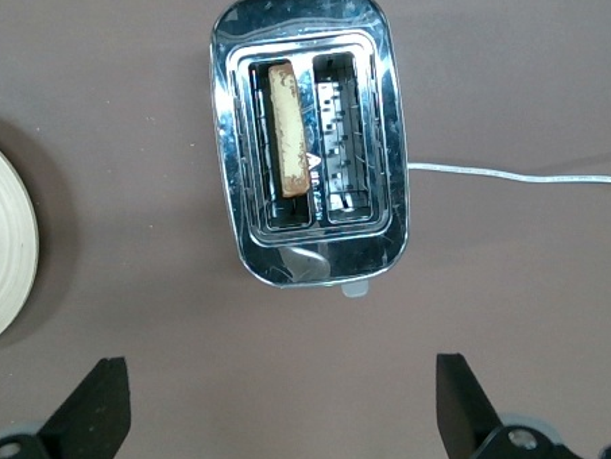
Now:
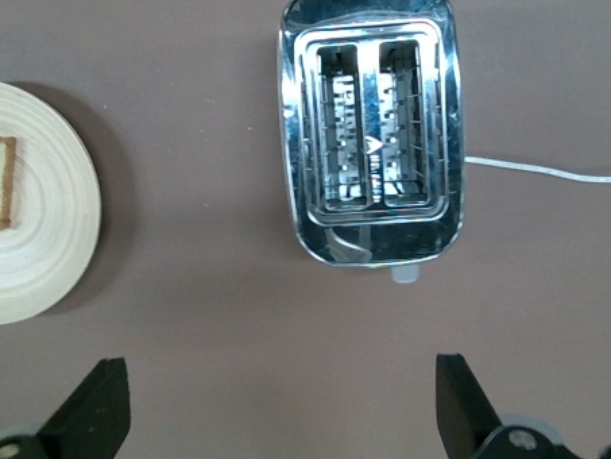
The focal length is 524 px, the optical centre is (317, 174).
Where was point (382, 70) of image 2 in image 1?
[320, 82]
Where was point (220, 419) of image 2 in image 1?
[178, 446]
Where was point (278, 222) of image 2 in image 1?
[223, 240]
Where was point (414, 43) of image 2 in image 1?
[349, 55]
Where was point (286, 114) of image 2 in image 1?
[221, 133]
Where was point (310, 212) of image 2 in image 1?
[252, 233]
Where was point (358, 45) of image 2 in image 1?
[291, 58]
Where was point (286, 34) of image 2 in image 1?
[217, 49]
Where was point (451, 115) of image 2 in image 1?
[390, 127]
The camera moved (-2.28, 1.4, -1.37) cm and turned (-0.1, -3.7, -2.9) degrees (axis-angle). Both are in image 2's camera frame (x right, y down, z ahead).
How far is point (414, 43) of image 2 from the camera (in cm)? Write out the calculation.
Same point in image 1: (349, 55)
Lens distortion: small
Corrected for the turn = (349, 55) rotated by (0.1, 3.7, 2.9) degrees = (389, 56)
Shift in x = 389 − 414 = -25 px
Pixels from centre = 389 − 317 = 72 px
Depth = (focal length × move right − pixels from centre × move ahead) ÷ shift = (524 × (-2.28) − 72 × (-1.37)) ÷ (-25) = (-1194.72 − (-98.64)) ÷ (-25) = -1096.08 ÷ (-25) = 43.8 cm
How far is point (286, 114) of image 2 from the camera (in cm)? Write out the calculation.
Same point in image 1: (221, 133)
Lens distortion: small
Corrected for the turn = (221, 133) rotated by (0.1, 3.7, 2.9) degrees = (258, 129)
Shift in x = 258 − 286 = -28 px
Pixels from centre = 258 − 317 = -59 px
Depth = (focal length × move right − pixels from centre × move ahead) ÷ shift = (524 × (-2.28) − (-59) × (-1.37)) ÷ (-28) = (-1194.72 − 80.83) ÷ (-28) = -1275.55 ÷ (-28) = 45.6 cm
